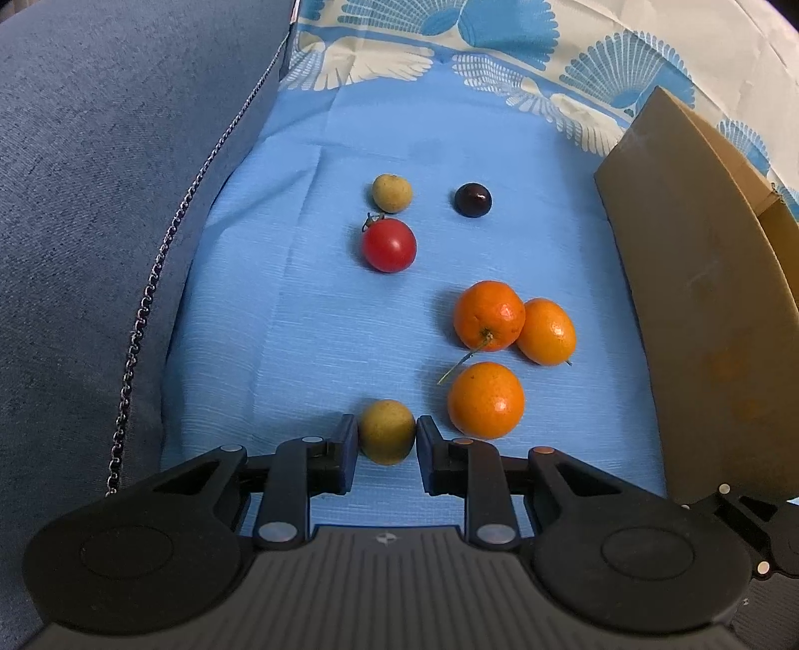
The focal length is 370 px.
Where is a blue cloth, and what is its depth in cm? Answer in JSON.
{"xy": [289, 335], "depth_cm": 18.7}
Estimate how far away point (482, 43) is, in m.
0.354
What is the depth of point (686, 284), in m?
0.203
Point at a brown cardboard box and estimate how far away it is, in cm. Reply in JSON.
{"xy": [700, 290], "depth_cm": 19.0}
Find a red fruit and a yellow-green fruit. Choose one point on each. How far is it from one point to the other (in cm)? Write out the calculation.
Red fruit: pixel (389, 242), depth ≈ 20.4 cm
Yellow-green fruit: pixel (387, 427), depth ≈ 14.1 cm
Gap across the image ≈ 8.7 cm
Depth gap = 20.4 - 14.1 = 6.3 cm
Straight-line distance = sqrt(gap across the image^2 + depth gap^2) = sqrt(8.7^2 + 6.3^2) = 10.7 cm
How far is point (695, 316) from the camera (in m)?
0.193
